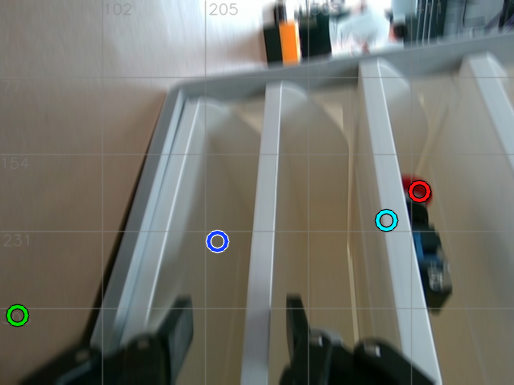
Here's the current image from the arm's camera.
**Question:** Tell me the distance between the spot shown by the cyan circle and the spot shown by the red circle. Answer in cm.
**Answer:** roughly 6.0 centimetres

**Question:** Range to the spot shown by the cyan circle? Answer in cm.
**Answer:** roughly 14.8 centimetres

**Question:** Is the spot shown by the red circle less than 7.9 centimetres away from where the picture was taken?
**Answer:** no

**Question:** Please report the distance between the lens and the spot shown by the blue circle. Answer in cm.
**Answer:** roughly 23.6 centimetres

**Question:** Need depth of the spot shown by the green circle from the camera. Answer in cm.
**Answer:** roughly 11.9 centimetres

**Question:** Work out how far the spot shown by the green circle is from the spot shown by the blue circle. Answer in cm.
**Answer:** roughly 13.3 centimetres

